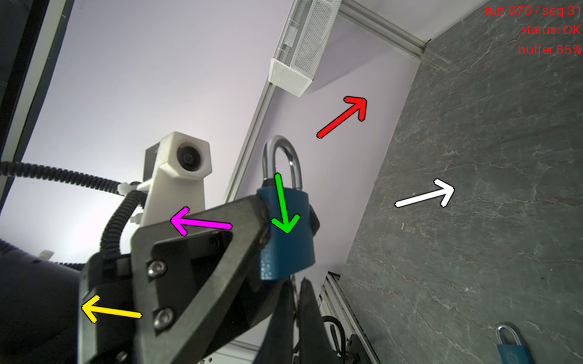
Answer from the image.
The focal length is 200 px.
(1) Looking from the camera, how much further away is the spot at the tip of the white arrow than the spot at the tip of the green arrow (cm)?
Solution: 26.9
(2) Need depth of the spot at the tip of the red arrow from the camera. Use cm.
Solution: 64.8
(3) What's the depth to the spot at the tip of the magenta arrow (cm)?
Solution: 10.0
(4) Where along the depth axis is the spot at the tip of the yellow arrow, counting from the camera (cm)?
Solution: 9.6
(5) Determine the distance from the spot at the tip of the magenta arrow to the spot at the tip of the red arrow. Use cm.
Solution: 65.7
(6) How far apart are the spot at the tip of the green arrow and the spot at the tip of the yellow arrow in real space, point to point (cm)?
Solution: 10.3
